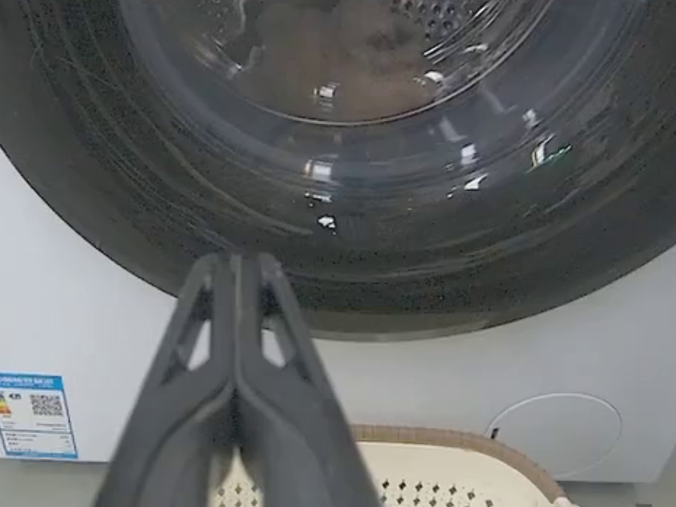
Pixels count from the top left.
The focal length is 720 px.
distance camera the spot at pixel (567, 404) Looking through the camera, the spot at pixel (567, 404) is about 62.2cm away.
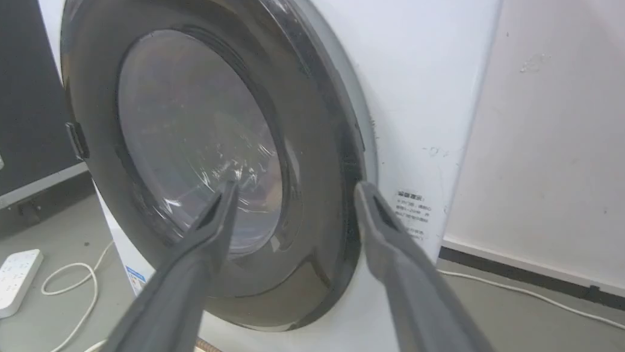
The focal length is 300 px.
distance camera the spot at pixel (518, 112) Looking through the camera, the spot at pixel (518, 112) is about 67.5cm away.
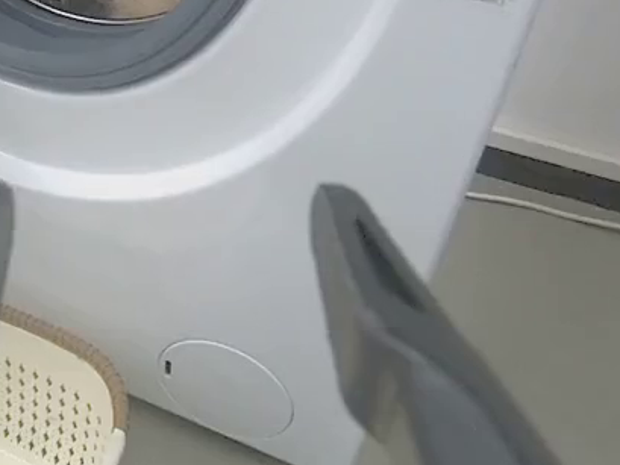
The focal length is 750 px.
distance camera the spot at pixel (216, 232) Looking through the camera, the spot at pixel (216, 232) is about 50.8cm away.
